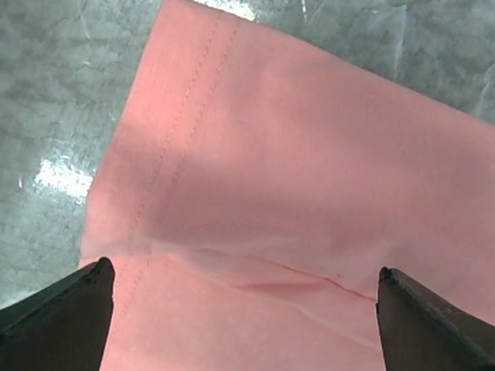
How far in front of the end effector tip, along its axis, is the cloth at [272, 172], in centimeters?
5.5cm
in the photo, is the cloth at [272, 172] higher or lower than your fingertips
higher
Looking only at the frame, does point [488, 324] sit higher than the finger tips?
no
